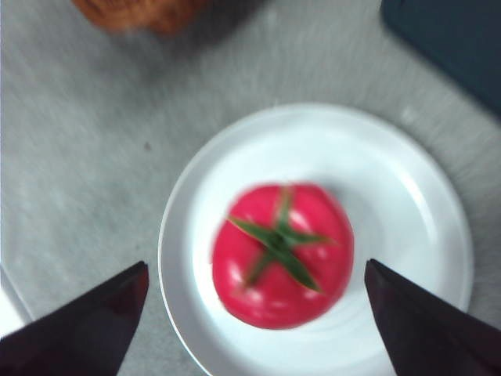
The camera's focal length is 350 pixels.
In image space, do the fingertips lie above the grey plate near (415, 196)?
No.
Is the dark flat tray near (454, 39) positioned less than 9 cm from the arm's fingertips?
No.
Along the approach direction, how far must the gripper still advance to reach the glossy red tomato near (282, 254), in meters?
Roughly 0.04 m.
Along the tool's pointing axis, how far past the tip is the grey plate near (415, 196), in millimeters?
About 93 mm, forward only.
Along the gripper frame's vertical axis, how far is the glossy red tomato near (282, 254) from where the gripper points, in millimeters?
Shift 21 mm down.
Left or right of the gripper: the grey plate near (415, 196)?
It's right for the grey plate near (415, 196).
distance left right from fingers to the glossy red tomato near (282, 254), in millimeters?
Approximately 12 mm to the right.
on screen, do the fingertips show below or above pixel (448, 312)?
The fingertips appear above pixel (448, 312) in the image.
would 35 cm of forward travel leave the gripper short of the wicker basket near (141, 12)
No.
